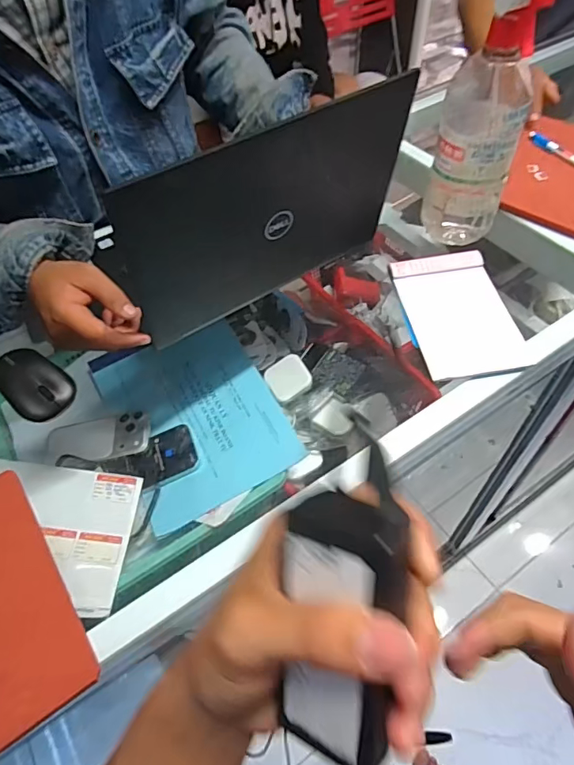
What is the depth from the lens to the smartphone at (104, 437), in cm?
67.6
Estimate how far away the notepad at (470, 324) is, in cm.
53.9
